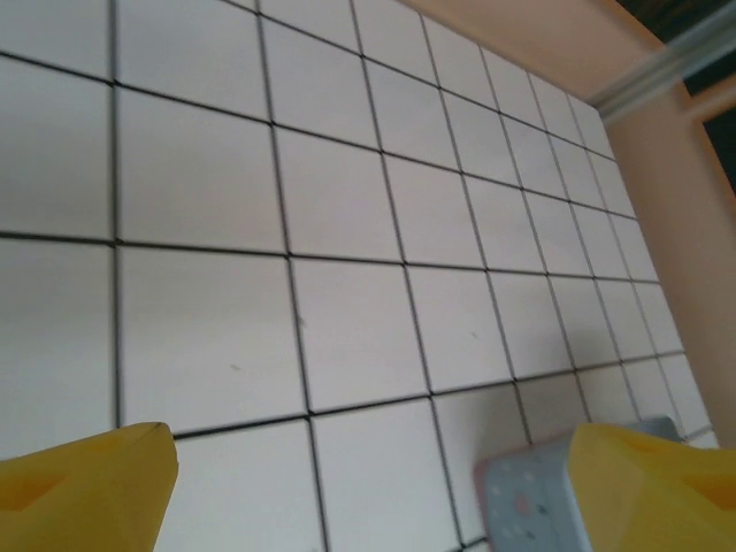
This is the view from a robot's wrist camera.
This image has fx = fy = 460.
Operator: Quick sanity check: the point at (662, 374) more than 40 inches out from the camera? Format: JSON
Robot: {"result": false}
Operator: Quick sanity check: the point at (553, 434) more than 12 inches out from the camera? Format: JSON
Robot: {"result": true}
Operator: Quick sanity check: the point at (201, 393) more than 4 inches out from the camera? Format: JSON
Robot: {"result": true}
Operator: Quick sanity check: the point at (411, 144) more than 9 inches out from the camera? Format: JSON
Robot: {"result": true}
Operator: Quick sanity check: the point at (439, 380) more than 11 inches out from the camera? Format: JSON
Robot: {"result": true}
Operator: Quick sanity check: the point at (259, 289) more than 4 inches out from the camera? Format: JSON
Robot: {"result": true}
